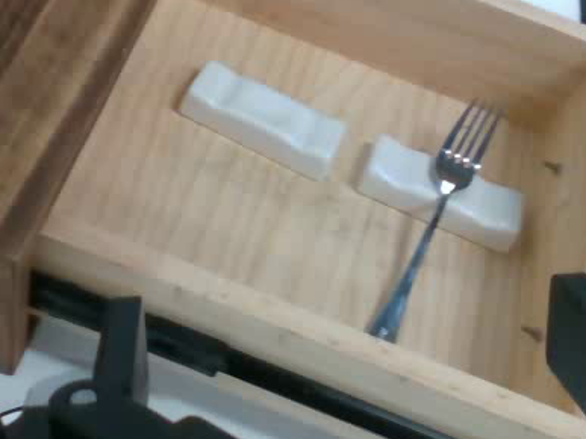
Input: would the small white block seen at column 235, row 106 be more than 0.9 inches across
Reply YES or NO.
Output: YES
Input: Give the true size of the small white block seen at column 235, row 106 along its longest axis.
Output: about 4.0 inches
Input: Find the distance between the fork and the camera.
Output: about 23.8 inches
